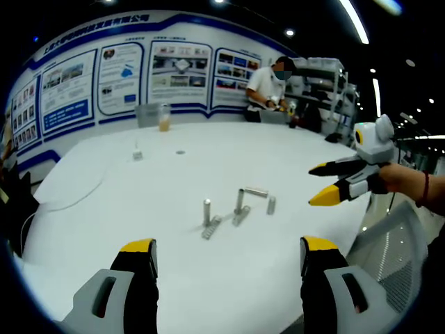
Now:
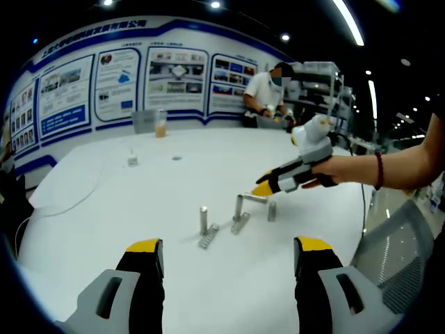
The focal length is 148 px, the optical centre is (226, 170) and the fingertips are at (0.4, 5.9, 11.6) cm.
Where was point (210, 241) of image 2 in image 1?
[212, 232]
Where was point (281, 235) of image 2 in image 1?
[280, 228]
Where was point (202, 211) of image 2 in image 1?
[206, 203]
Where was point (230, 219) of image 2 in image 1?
[231, 212]
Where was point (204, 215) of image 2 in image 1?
[207, 207]
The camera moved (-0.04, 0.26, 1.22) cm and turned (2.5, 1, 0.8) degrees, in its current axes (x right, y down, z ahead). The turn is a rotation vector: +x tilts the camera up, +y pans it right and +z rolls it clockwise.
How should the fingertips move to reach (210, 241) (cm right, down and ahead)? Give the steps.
In image 1: (212, 232)
Lens distortion: small
Without the rotation = (212, 232) rotated by (-2.5, -1, -0.8) degrees = (210, 240)
Disparity in y = 240 - 241 = -1 px, too small to triangulate
Depth ≈ 23.1 cm
Right of the camera ≈ -2.7 cm
Down from the camera ≈ 12.1 cm
From the fingertips = (right, down, depth) - fingertips = (-2.7, 12.1, 23.1) - (0.4, 5.9, 11.6) = (-3.1, 6.2, 11.5) cm
Between the fingers? no
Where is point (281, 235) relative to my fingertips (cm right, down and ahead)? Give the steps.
In image 1: (280, 228)
Lens distortion: too large to triangulate
Depth ≈ 24.9 cm
Right of the camera ≈ 10.7 cm
Down from the camera ≈ 12.5 cm
From the fingertips = (right, down, depth) - fingertips = (10.7, 12.5, 24.9) - (0.4, 5.9, 11.6) = (10.3, 6.6, 13.3) cm
Between the fingers? no
